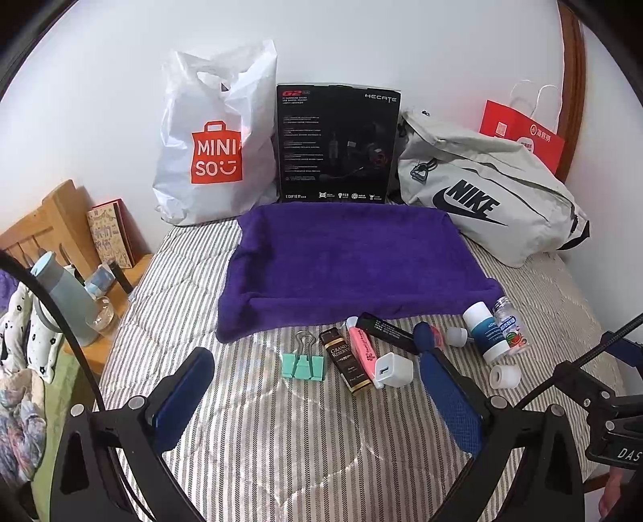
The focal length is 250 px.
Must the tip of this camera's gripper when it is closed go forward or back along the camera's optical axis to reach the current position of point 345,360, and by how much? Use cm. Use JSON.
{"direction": "forward", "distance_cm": 11.3}

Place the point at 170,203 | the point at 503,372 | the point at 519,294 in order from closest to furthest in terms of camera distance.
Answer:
the point at 503,372, the point at 519,294, the point at 170,203

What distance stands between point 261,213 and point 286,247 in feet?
0.246

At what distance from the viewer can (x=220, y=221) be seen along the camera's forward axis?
43.9 centimetres

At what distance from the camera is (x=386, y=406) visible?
21.5 cm

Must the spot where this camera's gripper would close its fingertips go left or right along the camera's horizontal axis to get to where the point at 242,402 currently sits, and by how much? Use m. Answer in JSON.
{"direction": "left", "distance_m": 0.075}

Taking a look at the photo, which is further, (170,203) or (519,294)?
(170,203)

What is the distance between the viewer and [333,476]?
0.167 meters

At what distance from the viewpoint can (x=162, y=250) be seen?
1.250ft

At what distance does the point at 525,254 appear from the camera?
32.5 cm

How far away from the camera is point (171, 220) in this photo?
0.401 meters

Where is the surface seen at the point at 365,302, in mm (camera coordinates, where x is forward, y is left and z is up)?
(263, -52, -26)

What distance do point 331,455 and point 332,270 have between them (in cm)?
23.2

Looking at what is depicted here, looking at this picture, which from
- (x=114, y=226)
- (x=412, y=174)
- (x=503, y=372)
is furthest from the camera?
(x=114, y=226)

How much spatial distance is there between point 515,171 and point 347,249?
1.120 ft

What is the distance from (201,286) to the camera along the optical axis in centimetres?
32.4

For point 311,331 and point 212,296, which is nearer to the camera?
point 311,331

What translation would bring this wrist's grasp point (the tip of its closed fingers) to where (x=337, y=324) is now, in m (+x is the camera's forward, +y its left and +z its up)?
(0.155, -0.024, -0.019)

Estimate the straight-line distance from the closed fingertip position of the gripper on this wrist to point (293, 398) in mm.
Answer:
127

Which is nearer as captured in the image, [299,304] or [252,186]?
[299,304]

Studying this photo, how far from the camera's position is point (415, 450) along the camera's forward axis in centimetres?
17.9

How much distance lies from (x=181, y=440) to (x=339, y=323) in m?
0.222

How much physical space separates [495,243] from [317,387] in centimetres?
38.0

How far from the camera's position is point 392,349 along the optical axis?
0.260m

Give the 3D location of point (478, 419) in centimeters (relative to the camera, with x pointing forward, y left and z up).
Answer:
(5.6, -5.1, -4.5)

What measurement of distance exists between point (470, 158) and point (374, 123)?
0.189 metres

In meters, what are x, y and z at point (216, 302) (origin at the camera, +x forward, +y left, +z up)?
(0.305, 0.133, -0.031)
